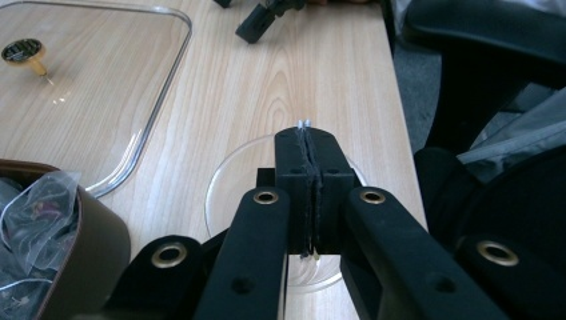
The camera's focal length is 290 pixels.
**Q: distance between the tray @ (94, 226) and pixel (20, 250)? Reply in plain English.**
approx 3.1 cm

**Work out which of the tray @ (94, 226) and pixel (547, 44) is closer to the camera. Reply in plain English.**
The tray @ (94, 226) sits closer.

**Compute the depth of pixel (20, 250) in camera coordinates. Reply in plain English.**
Roughly 14.1 cm from the viewpoint.

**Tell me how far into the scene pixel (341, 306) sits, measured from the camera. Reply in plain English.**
I'd say 18.8 cm.

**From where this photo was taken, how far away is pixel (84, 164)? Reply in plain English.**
Its depth is about 23.8 cm.

